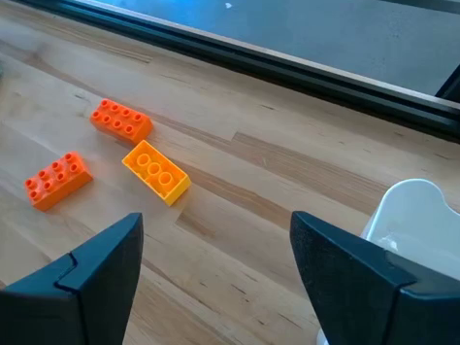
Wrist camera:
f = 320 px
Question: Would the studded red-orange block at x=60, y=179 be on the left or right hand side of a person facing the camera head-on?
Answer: Right.

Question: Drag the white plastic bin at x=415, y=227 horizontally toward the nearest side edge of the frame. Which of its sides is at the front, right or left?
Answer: Right.

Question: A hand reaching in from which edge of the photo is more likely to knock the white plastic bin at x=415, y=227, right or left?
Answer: Right.

